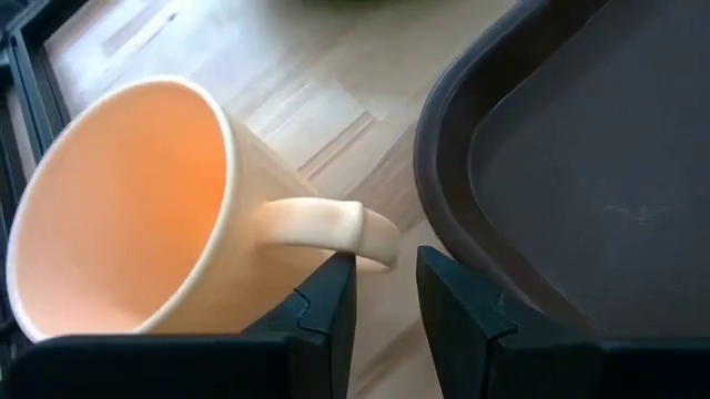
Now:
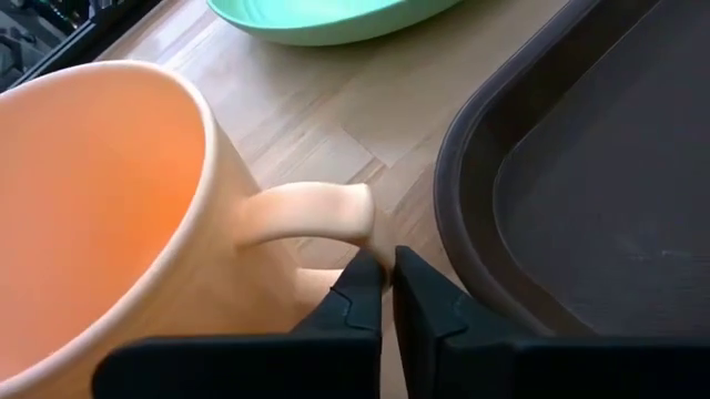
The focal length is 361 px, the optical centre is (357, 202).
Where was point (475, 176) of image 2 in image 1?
[451, 135]
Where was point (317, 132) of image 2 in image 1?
[315, 84]
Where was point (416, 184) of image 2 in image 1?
[401, 138]
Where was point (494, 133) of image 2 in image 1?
[472, 96]
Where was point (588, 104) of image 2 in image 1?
[560, 72]
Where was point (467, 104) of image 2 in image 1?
[450, 68]
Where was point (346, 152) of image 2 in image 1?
[341, 105]
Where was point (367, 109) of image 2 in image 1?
[362, 64]
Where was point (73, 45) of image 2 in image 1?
out of view
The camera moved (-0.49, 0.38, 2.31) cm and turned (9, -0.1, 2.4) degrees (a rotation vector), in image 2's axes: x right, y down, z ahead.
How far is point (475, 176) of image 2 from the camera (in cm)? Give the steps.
In image 1: (451, 135)
Lens distortion: small
Corrected for the turn = (451, 135) rotated by (-9, 0.1, -2.4) degrees = (448, 189)
Disparity in x = 448 - 475 = -27 px
Pixels from centre = 448 - 357 = 91 px
Depth = (focal length × move right - pixels from centre × move ahead) / disparity = (361 × (-0.49) - 91 × 2.31) / (-27) = (-176.89 - 210.21) / (-27) = -387.1 / (-27) = 14.3 cm
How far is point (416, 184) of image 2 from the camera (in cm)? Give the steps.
In image 1: (401, 138)
Lens distortion: small
Corrected for the turn = (401, 138) rotated by (-9, 0.1, -2.4) degrees = (399, 194)
Disparity in x = 399 - 416 = -17 px
Pixels from centre = 399 - 357 = 42 px
Depth = (focal length × move right - pixels from centre × move ahead) / disparity = (361 × (-0.49) - 42 × 2.31) / (-17) = (-176.89 - 97.02) / (-17) = -273.91 / (-17) = 16.1 cm
